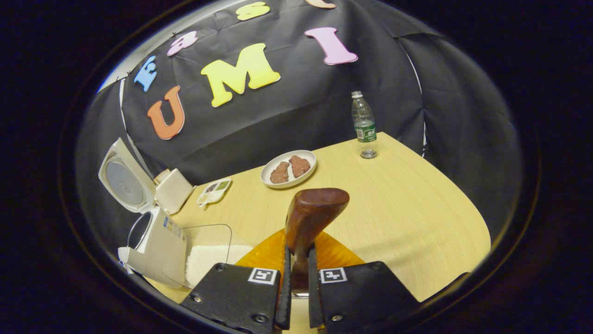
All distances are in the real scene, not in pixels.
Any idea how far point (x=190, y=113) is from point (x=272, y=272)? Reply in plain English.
Estimated: 854 mm.

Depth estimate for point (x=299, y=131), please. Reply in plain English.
Around 653 mm.

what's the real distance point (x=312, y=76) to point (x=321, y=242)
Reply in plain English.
My estimate is 679 mm.

